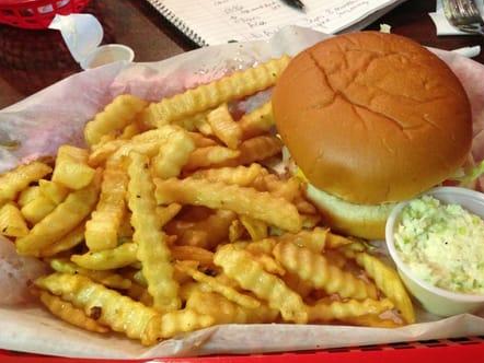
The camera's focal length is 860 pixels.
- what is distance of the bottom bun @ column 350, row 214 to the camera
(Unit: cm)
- Roughly 46.7 cm
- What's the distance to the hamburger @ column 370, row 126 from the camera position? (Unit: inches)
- Roughly 17.4 in
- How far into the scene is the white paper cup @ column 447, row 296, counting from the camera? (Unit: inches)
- Roughly 16.8 in
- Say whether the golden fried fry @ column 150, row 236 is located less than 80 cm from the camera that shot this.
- Yes
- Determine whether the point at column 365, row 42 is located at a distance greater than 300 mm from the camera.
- Yes
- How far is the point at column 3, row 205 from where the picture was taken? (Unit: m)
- Roughly 0.438 m
